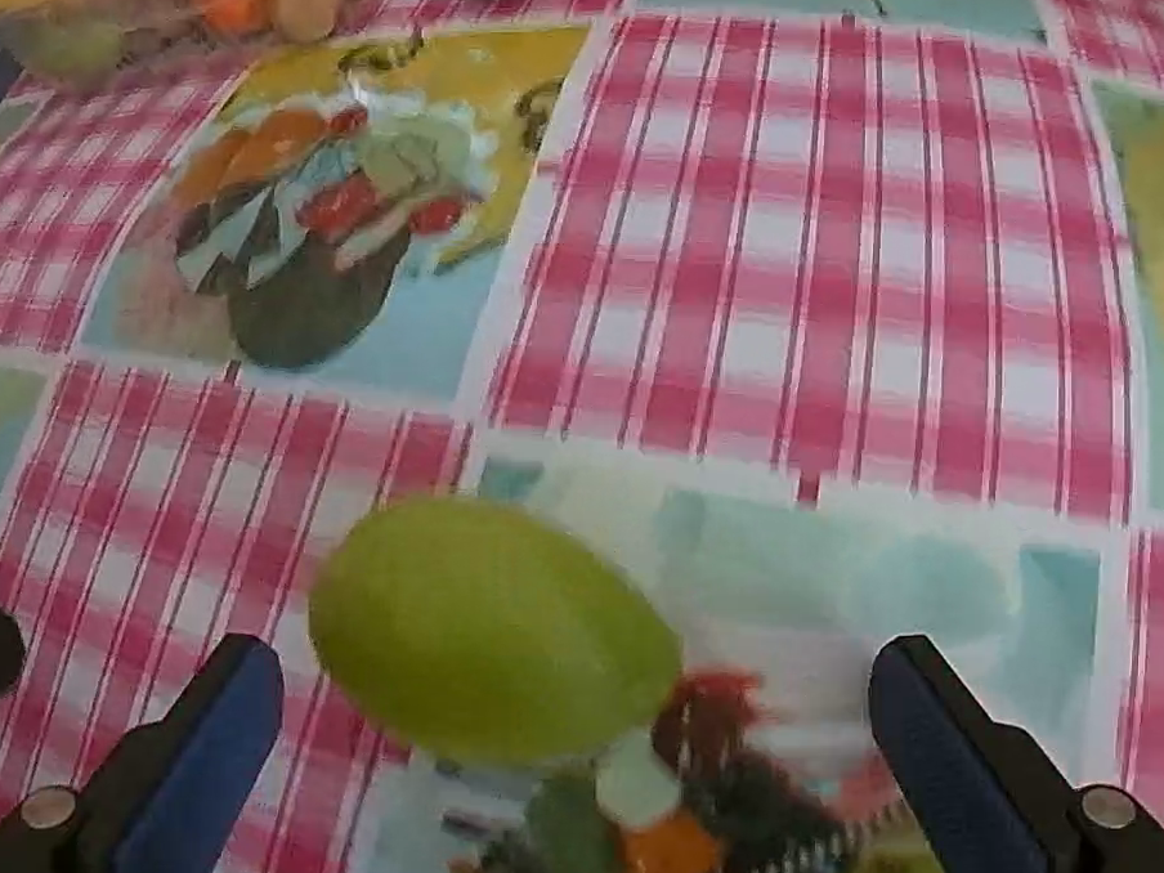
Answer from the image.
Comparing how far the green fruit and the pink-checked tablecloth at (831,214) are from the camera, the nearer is the green fruit.
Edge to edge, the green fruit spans two inches.
